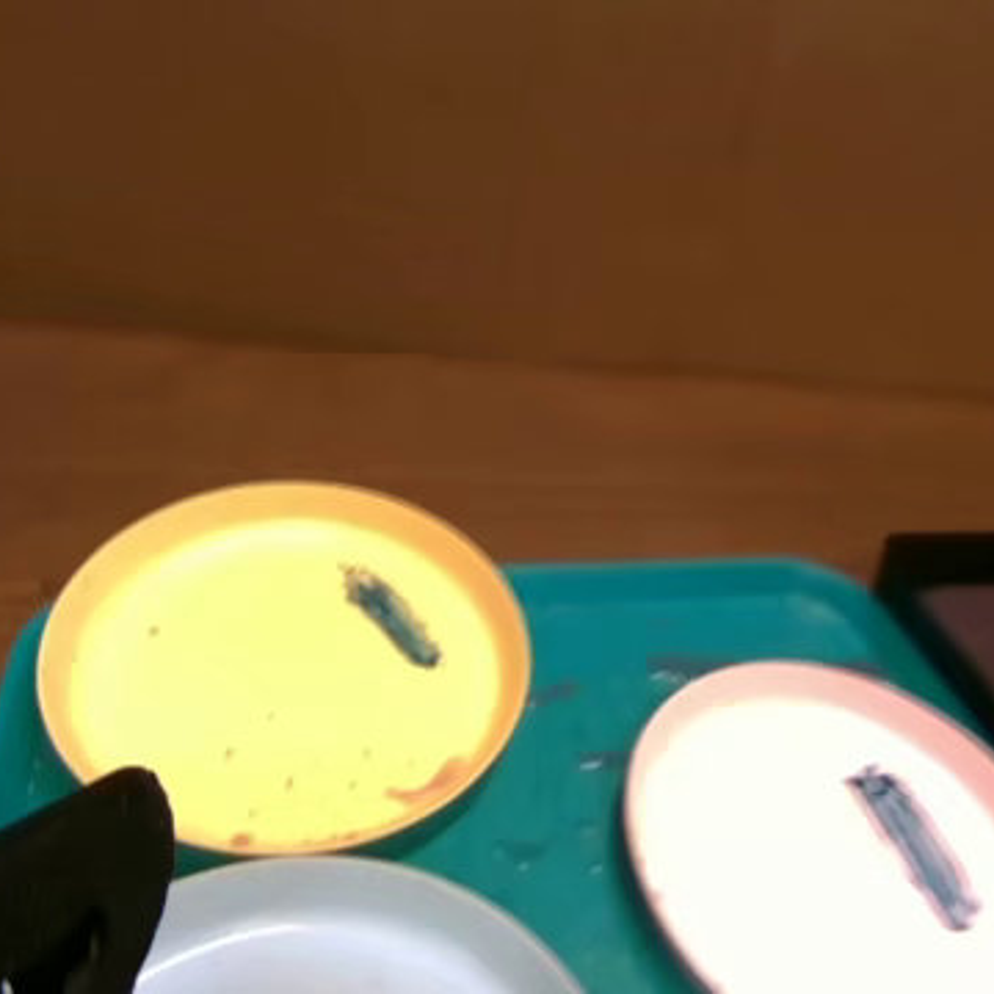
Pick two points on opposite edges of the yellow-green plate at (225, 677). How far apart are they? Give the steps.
Actual size ≈ 18.3 cm
Edges: (40, 669), (528, 669)
Apparent size = 528 - 40 = 488 px
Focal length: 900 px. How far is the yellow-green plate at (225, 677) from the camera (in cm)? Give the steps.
Distance = focal length * actual size / apparent size = 900 * 18.3 / 488 = 33.8 cm
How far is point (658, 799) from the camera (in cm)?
36.3
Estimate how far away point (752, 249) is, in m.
0.67
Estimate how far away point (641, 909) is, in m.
0.33
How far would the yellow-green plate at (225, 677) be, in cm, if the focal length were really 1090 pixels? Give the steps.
Distance = focal length * actual size / apparent size = 1090 * 18.3 / 488 = 40.9 cm
